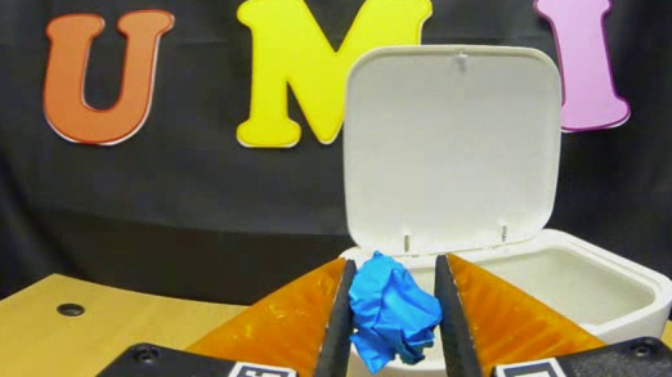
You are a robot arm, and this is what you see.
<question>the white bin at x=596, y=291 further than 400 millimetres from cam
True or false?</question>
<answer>false</answer>
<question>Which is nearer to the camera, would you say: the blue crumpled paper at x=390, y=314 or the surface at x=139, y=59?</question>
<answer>blue crumpled paper at x=390, y=314</answer>
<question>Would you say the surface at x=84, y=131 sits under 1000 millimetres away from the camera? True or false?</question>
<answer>true</answer>
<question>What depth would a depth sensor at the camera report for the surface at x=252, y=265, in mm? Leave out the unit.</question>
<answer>656</answer>
